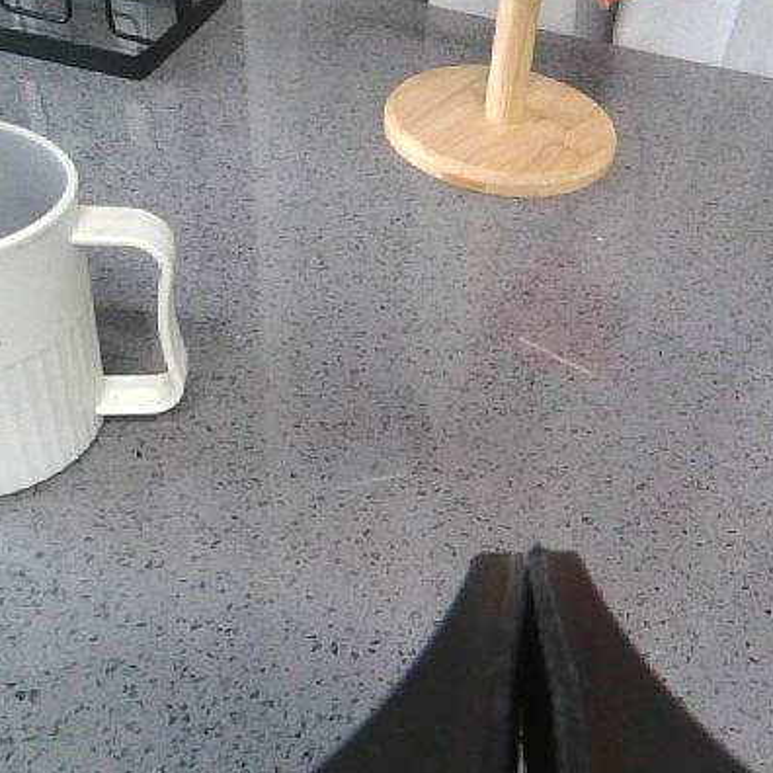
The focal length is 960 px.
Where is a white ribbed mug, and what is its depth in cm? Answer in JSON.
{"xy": [10, 393], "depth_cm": 29.6}
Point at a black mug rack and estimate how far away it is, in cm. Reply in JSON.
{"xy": [120, 24], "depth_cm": 57.1}
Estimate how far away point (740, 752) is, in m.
0.292
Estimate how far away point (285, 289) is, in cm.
42.3
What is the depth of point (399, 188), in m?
0.498
